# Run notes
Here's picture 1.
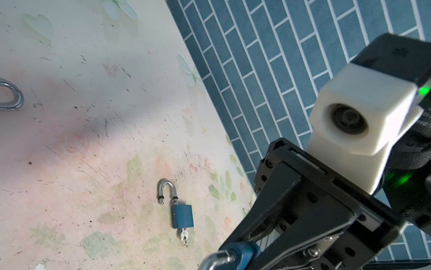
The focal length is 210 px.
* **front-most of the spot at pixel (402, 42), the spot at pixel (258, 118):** The spot at pixel (402, 42)
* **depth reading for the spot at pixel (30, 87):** 239 mm
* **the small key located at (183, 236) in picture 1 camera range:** 341 mm
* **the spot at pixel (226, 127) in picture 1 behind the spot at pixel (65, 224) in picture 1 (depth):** 519 mm
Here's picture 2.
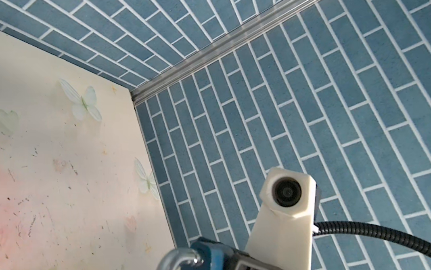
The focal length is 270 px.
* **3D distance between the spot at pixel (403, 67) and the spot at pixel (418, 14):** 100 mm
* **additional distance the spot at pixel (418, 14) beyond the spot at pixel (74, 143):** 192 mm
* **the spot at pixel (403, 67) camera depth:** 639 mm
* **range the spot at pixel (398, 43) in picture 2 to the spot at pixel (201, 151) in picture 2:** 467 mm
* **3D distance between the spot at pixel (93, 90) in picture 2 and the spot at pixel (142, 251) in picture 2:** 340 mm
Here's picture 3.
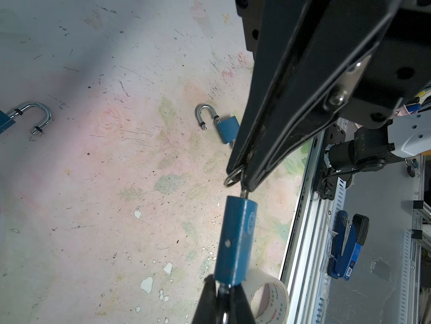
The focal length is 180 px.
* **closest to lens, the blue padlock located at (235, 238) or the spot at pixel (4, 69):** The blue padlock located at (235, 238)
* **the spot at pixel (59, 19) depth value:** 288 mm
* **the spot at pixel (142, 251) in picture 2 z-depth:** 528 mm
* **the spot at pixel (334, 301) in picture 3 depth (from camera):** 403 mm
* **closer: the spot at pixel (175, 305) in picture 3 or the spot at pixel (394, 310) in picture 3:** The spot at pixel (175, 305) in picture 3
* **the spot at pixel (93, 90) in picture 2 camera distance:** 568 mm
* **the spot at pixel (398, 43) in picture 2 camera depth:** 646 mm
